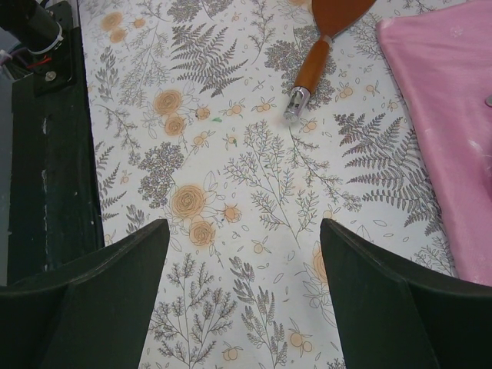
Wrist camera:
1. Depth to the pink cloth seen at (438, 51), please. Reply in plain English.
Its depth is about 0.331 m.
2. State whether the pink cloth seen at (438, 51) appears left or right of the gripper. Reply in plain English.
It's right for the pink cloth seen at (438, 51).
